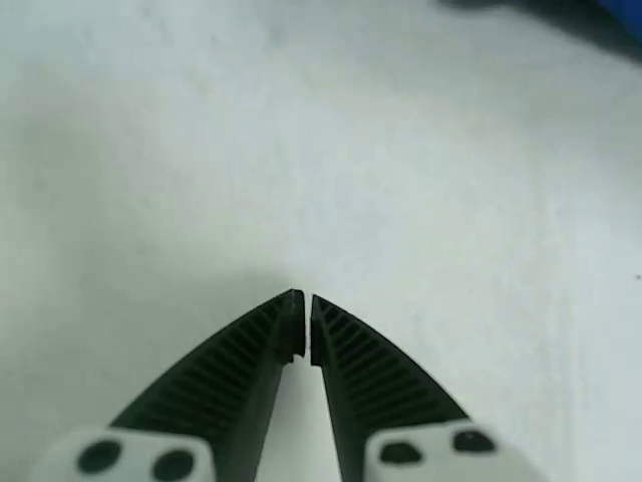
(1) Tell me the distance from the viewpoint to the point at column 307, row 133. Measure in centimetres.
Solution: around 14.3 cm
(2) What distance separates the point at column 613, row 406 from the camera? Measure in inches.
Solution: around 5.3 in
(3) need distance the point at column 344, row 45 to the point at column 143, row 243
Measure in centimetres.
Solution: around 8.9 cm
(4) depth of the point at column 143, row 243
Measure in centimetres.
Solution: around 13.9 cm
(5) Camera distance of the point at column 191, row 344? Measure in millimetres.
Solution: around 136 mm
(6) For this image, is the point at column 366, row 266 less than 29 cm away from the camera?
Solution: yes
